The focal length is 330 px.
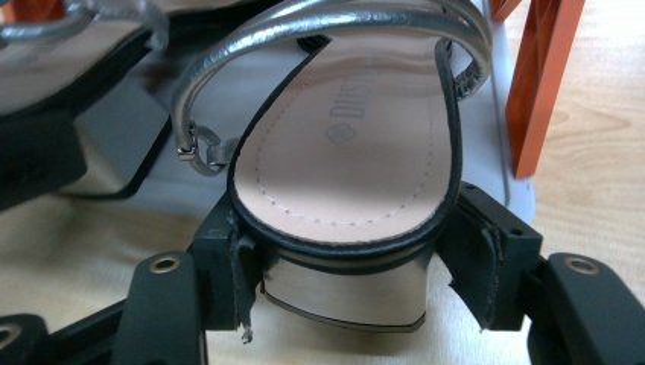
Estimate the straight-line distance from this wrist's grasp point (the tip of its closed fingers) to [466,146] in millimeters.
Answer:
68

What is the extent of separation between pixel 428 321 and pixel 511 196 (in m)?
0.058

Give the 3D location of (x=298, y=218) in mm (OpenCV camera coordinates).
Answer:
(-5, 8, 72)

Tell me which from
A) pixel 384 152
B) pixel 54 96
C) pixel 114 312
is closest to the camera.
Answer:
pixel 114 312

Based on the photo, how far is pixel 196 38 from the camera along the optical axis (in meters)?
0.210

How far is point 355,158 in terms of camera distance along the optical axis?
0.080 metres

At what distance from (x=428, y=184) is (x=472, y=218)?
1.3 cm

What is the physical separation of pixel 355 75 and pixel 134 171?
0.107 meters

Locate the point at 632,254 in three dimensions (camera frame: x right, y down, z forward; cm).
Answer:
(11.6, 2.7, 12.3)

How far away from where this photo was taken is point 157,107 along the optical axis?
155 mm

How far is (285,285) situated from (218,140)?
0.068 m

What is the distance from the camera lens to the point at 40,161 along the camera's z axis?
101 mm

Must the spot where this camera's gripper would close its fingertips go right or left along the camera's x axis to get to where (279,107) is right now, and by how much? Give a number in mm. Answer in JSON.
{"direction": "left", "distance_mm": 21}

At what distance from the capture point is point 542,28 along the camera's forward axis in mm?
121

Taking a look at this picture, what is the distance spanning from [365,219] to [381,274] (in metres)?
0.012

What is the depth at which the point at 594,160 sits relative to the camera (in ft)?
0.478

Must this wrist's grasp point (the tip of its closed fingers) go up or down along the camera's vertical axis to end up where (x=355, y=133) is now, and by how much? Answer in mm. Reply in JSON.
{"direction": "up", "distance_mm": 19}

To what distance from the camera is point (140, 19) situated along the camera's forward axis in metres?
0.119

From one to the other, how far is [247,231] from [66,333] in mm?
36

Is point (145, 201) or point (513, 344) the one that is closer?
point (513, 344)

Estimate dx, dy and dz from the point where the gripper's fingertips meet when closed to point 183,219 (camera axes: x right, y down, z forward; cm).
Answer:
(-7.1, 1.1, 3.7)

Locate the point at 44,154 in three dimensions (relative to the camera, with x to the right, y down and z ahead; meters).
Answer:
(-0.086, -0.009, 0.102)

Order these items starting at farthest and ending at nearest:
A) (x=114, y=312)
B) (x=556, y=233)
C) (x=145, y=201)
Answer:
(x=145, y=201)
(x=556, y=233)
(x=114, y=312)

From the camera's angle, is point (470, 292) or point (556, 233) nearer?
point (470, 292)

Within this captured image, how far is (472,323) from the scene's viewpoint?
116 mm

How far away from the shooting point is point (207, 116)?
0.172 m

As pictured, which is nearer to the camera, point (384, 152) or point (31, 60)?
point (384, 152)
